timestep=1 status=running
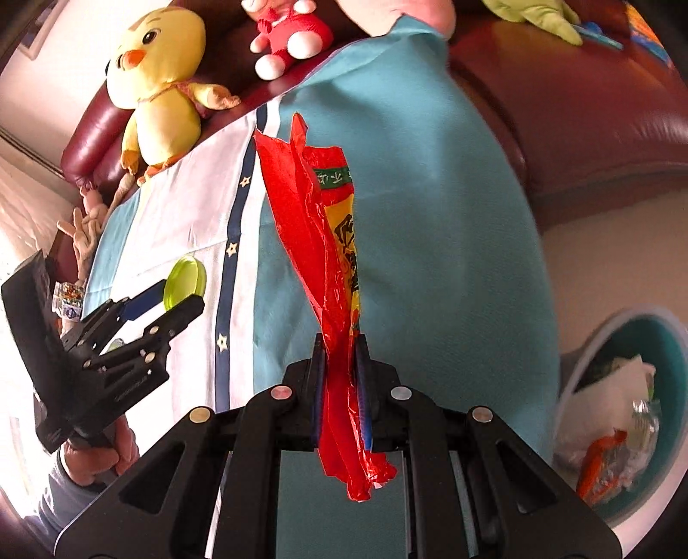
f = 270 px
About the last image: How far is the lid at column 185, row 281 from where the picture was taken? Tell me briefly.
7.8 inches.

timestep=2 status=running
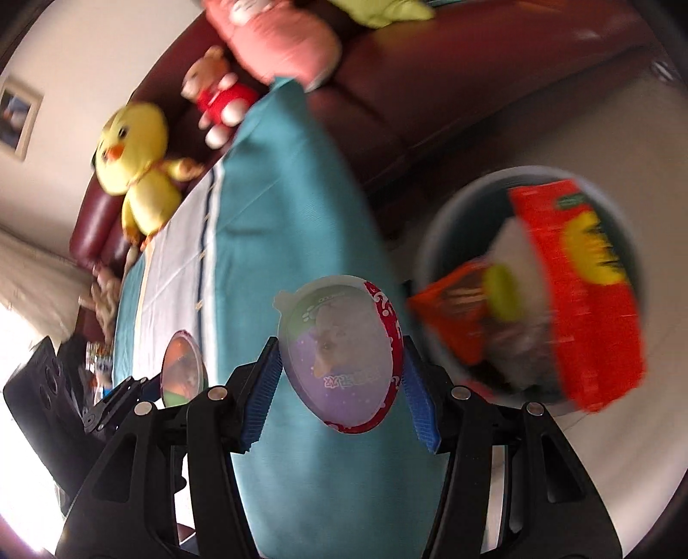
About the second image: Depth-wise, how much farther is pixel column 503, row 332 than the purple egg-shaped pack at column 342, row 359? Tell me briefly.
Approximately 4.0 inches.

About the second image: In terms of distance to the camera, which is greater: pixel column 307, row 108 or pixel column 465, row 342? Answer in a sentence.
Pixel column 307, row 108 is further away.

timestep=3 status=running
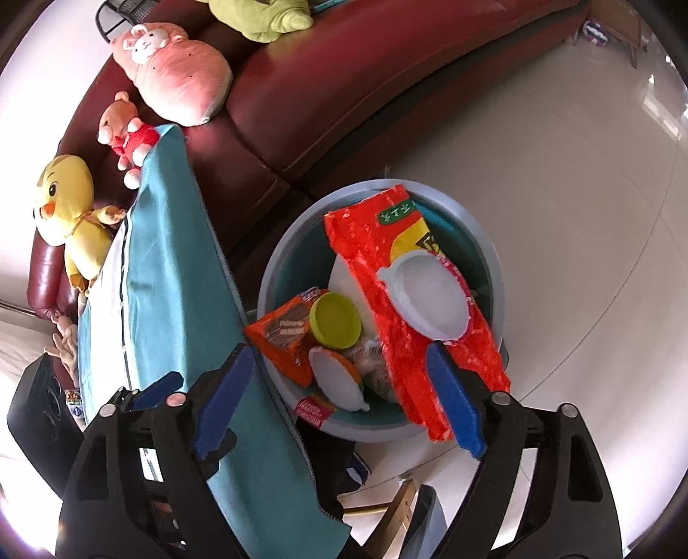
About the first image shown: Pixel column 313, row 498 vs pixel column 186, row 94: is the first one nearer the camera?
Yes.

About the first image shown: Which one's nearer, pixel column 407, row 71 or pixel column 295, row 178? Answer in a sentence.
Pixel column 295, row 178 is closer to the camera.

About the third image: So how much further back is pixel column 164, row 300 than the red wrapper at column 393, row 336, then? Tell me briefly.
About 3.3 inches.

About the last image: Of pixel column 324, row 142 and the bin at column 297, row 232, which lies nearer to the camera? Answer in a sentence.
The bin at column 297, row 232 sits closer.

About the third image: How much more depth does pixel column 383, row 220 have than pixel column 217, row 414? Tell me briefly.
5.5 inches.

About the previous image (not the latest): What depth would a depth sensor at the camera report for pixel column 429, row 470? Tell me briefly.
Estimated at 5.7 inches.

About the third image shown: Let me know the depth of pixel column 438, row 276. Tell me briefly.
Close to 6.7 inches.

